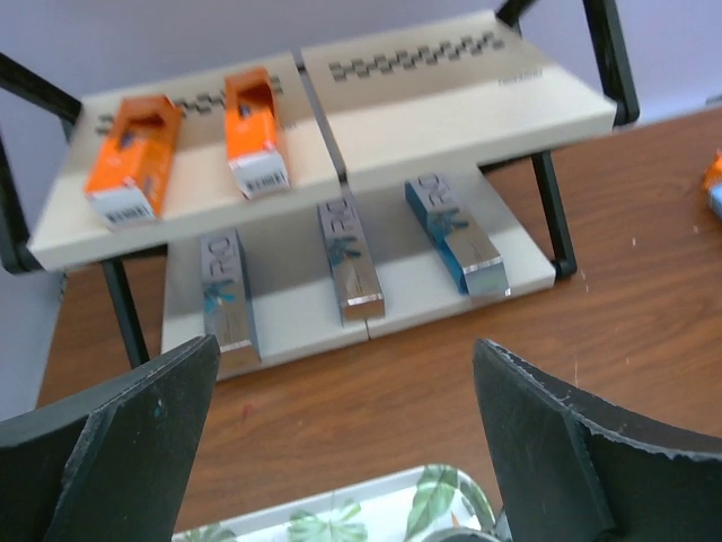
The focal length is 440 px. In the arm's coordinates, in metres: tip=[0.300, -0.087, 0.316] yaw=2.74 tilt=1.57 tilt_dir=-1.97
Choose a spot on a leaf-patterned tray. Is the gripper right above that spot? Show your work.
Leaf-patterned tray: pixel (407, 505)
Going straight down, the gripper lands at: (395, 539)
Gap right in the picture ≈ 0.012 m
Gap up in the picture ≈ 0.026 m
Picture right, in the arm's axes = (cos(yaw), sin(yaw)) = (cos(2.74), sin(2.74)) = (-0.920, 0.391)
Picture up, in the arm's axes = (-sin(yaw), cos(yaw)) = (-0.391, -0.920)
Move = gap right * picture right + gap up * picture up = 0.012 * (-0.920, 0.391) + 0.026 * (-0.391, -0.920) = (-0.021, -0.019) m
Goal = tip + move = (0.300, -0.087) + (-0.021, -0.019) = (0.279, -0.106) m
Length of the move = sqrt((-0.021)^2 + (-0.019)^2) = 0.028 m
Lined up (within 0.02 m)? 0.028 >= 0.02, so no
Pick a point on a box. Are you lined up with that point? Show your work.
Box: pixel (126, 185)
Going straight down, the gripper lands at: (395, 539)
Gap right in the picture ≈ -0.157 m
Gap up in the picture ≈ 0.158 m
Picture right, in the arm's axes = (cos(yaw), sin(yaw)) = (cos(2.74), sin(2.74)) = (-0.920, 0.391)
Picture up, in the arm's axes = (-sin(yaw), cos(yaw)) = (-0.391, -0.920)
Move = gap right * picture right + gap up * picture up = -0.157 * (-0.920, 0.391) + 0.158 * (-0.391, -0.920) = (0.083, -0.207) m
Goal = tip + move = (0.300, -0.087) + (0.083, -0.207) = (0.383, -0.294) m
Length of the move = sqrt(0.083^2 + (-0.207)^2) = 0.223 m
Lined up (within 0.02 m)? 0.223 >= 0.02, so no
